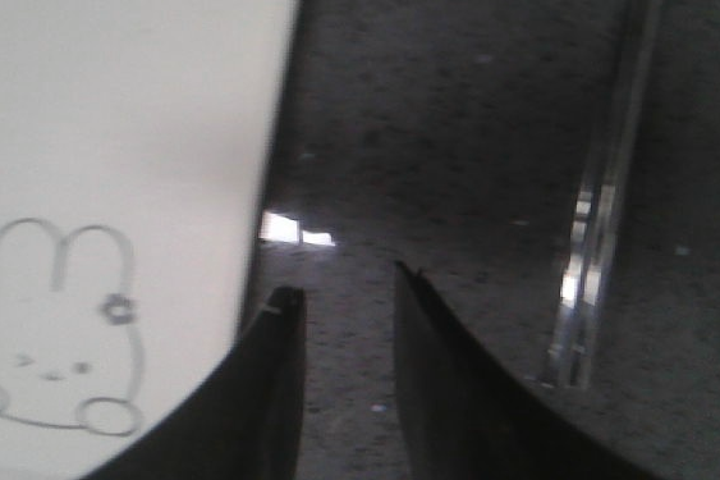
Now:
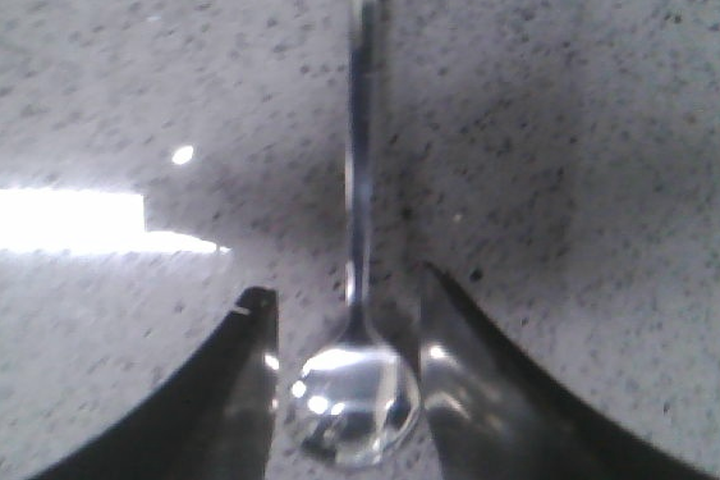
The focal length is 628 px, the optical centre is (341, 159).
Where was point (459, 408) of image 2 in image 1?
on the gripper
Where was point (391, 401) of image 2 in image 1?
out of view
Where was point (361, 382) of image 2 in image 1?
out of view
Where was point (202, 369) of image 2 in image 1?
on the gripper
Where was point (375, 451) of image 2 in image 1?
out of view
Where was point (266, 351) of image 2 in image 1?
on the gripper
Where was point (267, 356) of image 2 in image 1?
on the gripper
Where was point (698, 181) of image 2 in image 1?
out of view
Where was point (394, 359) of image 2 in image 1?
out of view
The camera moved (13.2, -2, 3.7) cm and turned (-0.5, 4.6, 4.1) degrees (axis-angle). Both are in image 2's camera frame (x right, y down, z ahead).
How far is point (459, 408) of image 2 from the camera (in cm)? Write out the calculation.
Match in image 1: it moves with the camera, so can't triangulate
Depth by eye ~ 8.9 cm
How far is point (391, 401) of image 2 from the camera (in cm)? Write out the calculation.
Match in image 1: out of view, so can't triangulate
Depth by eye ~ 18.3 cm
